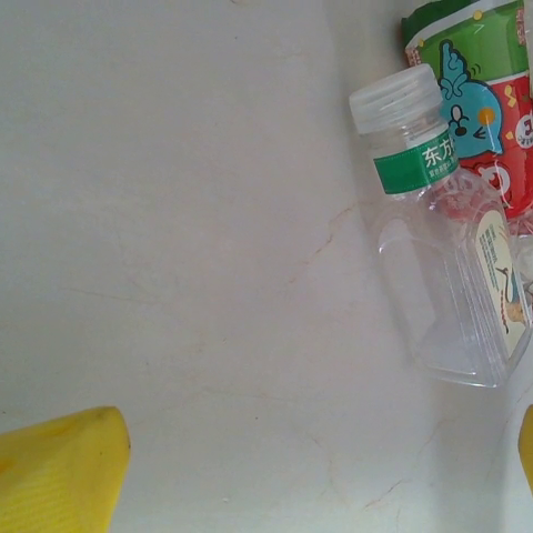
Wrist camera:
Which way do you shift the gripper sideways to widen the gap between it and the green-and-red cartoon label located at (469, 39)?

Left.

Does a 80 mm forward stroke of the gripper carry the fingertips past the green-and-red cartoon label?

No.

